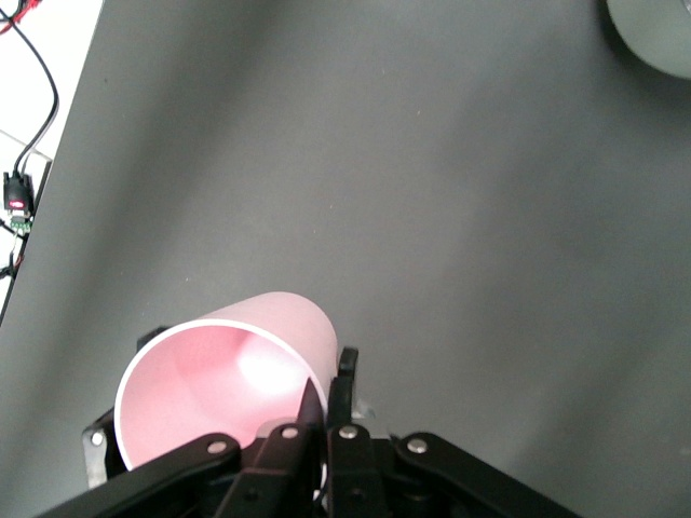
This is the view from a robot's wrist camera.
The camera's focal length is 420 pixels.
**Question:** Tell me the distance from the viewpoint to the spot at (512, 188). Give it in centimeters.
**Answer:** That's 52.9 centimeters.

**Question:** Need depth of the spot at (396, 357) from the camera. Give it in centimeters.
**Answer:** Maybe 62.2 centimeters.

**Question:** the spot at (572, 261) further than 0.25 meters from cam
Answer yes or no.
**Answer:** yes

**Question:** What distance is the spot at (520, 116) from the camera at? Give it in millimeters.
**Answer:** Approximately 501 millimeters.

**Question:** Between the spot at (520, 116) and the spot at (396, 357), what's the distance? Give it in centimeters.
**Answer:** 36.7 centimeters

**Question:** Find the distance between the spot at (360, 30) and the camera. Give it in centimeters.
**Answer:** About 49.2 centimeters.

